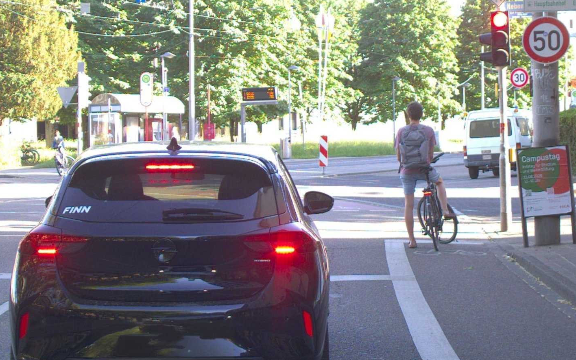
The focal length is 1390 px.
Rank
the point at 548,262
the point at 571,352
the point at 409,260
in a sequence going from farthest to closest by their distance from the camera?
the point at 409,260 → the point at 548,262 → the point at 571,352

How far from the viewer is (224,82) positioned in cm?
7582

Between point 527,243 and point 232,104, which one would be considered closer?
point 527,243

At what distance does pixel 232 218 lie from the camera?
700 cm

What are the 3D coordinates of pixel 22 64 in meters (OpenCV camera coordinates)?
(-12.06, -5.24, 63.06)

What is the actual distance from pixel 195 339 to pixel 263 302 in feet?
1.31

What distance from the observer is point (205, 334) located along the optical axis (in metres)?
6.93

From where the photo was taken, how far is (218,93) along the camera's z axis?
76017 millimetres

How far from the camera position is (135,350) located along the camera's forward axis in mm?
6877

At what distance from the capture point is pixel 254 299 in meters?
6.98

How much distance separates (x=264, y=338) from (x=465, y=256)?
1041 cm

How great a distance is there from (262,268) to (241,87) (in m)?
69.6

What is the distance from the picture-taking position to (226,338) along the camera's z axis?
6674mm

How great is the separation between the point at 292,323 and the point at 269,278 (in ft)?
1.00

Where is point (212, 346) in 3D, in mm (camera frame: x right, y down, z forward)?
(-374, 821, 6926)

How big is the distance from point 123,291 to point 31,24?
60.4 metres

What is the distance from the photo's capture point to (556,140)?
38.9 meters

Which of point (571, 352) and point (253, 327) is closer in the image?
point (253, 327)

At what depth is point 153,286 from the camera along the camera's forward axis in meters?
6.95

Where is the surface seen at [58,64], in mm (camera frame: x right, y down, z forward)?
(-10439, -5234, 63125)

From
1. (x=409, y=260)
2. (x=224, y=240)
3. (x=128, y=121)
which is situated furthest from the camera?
(x=128, y=121)

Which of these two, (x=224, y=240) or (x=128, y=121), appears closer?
(x=224, y=240)

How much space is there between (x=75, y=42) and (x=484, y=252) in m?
48.1
